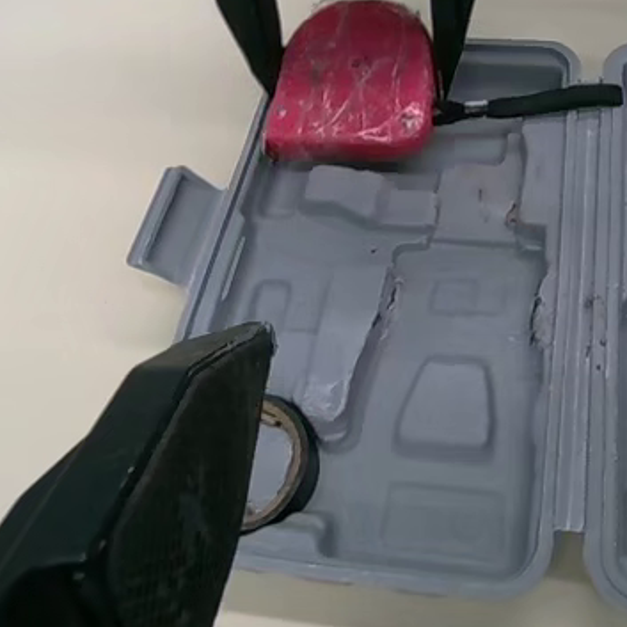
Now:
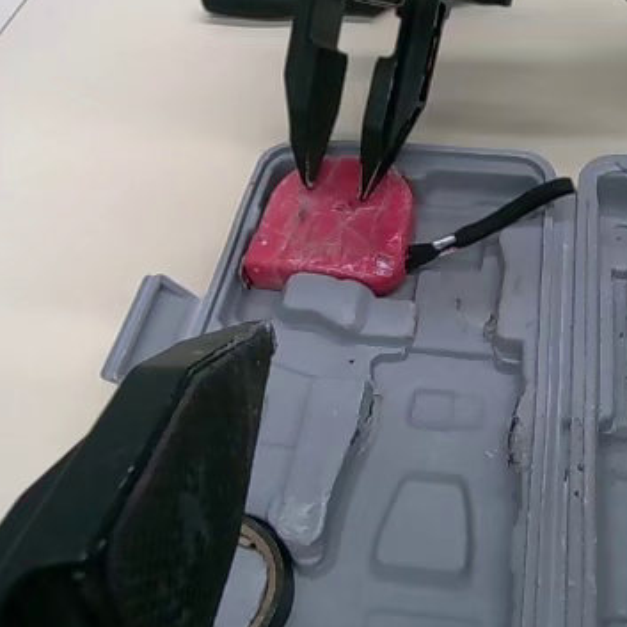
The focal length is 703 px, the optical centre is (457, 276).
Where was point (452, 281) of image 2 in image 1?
[474, 172]
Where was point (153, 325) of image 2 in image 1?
[175, 219]
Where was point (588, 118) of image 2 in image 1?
[615, 11]
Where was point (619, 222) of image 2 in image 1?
out of view
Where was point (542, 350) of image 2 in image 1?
[565, 236]
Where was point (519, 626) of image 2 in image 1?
[540, 495]
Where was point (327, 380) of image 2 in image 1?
[349, 268]
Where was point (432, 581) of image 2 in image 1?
[454, 456]
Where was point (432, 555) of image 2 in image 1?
[454, 431]
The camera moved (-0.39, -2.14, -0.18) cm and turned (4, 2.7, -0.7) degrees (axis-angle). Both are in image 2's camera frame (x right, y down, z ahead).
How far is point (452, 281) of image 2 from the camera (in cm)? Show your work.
Same point in image 1: (474, 172)
Lens distortion: small
With the camera's turn undone = (474, 172) rotated by (-4, -2.7, 0.7) degrees = (442, 222)
Parallax in y = 222 - 281 = -59 px
Pixels from centre = 222 - 276 = -54 px
Depth = (focal length * move down - pixels from centre * move ahead) / parallax = (703 * (-2.14) - (-54) * (-0.18)) / (-59) = (-1504.42 - 9.72) / (-59) = -1514.14 / (-59) = 25.7 cm
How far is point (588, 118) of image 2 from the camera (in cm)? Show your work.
Same point in image 1: (615, 11)
Lens distortion: small
With the camera's turn undone = (615, 11) rotated by (-4, -2.7, 0.7) degrees = (580, 70)
Parallax in y = 70 - 118 = -48 px
Pixels from centre = 70 - 276 = -206 px
Depth = (focal length * move down - pixels from centre * move ahead) / parallax = (703 * (-2.14) - (-206) * (-0.18)) / (-48) = (-1504.42 - 37.08) / (-48) = -1541.5 / (-48) = 32.1 cm
